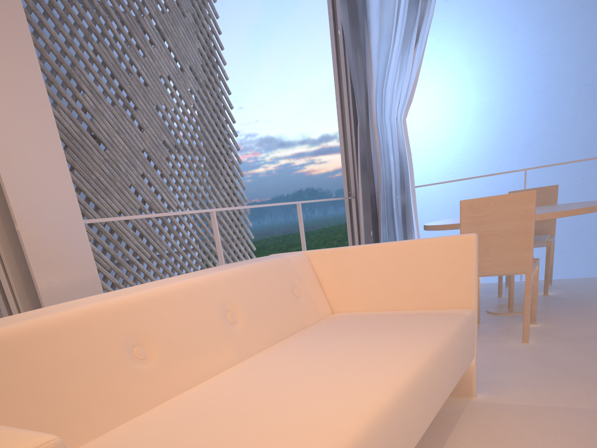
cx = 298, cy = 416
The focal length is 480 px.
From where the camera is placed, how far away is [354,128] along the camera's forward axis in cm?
229

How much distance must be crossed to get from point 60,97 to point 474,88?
258 inches

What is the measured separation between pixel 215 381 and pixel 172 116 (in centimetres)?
377

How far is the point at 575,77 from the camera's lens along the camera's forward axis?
649 centimetres

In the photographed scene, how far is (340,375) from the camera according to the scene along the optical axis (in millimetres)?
665

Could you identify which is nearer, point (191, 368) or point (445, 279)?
point (191, 368)

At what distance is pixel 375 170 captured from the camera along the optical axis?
235 centimetres

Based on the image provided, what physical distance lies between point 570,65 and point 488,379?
7.73m

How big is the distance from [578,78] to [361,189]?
6.48m

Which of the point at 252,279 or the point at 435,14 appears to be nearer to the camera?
the point at 252,279

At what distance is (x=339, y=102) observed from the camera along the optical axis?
2271mm

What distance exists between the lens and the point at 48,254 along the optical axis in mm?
964

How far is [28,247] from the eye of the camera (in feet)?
3.05

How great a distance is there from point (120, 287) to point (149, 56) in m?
1.68

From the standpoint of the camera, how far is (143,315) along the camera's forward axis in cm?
71

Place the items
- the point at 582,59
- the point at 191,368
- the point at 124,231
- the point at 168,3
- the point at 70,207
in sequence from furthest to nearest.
the point at 582,59
the point at 168,3
the point at 124,231
the point at 70,207
the point at 191,368

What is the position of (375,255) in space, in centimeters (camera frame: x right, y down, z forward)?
(17, -36, 105)

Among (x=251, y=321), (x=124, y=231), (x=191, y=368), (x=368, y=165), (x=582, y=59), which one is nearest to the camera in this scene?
(x=191, y=368)

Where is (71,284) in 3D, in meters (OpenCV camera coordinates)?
(-0.48, -0.28, 1.01)

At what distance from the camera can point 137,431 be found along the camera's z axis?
1.90 feet

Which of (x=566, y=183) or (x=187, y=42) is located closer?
(x=187, y=42)

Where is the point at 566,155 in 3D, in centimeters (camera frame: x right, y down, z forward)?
(384, -374, 686)

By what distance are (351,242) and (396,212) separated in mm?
266
